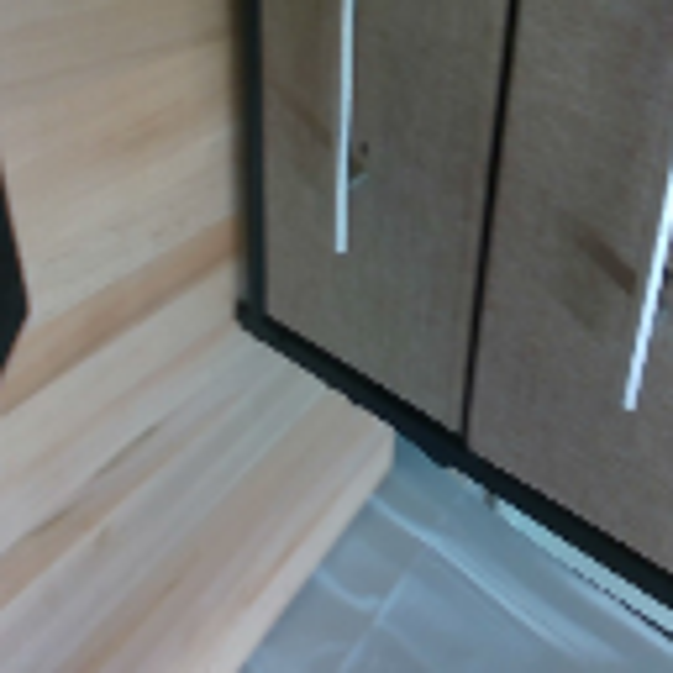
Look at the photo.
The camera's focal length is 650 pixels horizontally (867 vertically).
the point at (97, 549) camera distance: 53.4 centimeters
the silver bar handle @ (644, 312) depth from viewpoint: 36.3 centimeters
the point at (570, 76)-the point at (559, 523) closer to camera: The point at (570, 76)
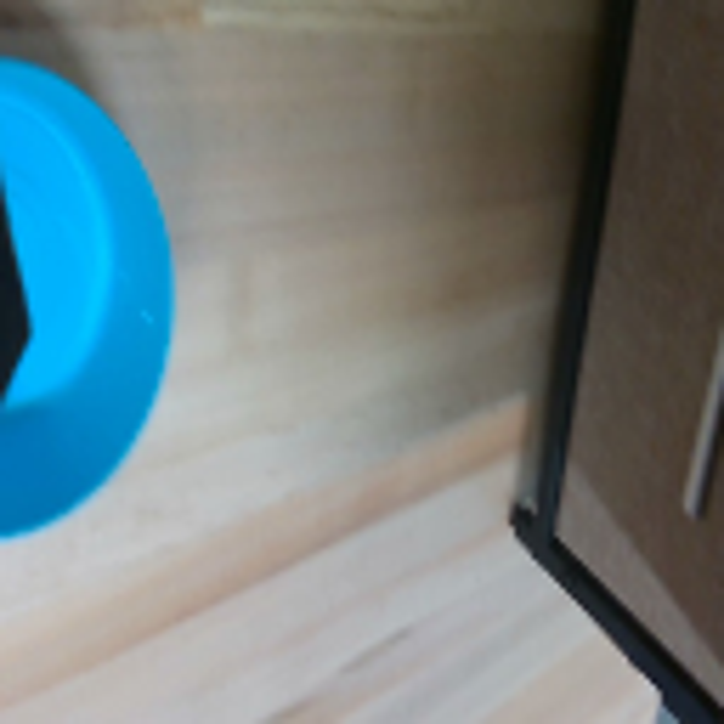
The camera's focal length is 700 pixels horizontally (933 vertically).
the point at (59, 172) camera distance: 27.7 centimeters
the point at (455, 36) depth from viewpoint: 37.8 centimeters
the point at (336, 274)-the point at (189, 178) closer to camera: The point at (189, 178)
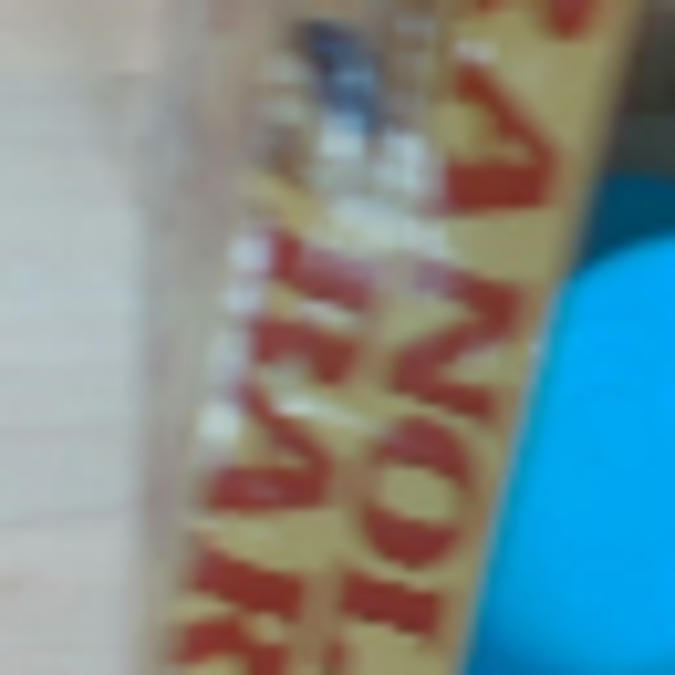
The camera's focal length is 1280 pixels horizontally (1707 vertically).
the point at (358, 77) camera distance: 12.7 centimeters
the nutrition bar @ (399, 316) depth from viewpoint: 13.0 centimeters
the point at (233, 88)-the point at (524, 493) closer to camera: The point at (233, 88)
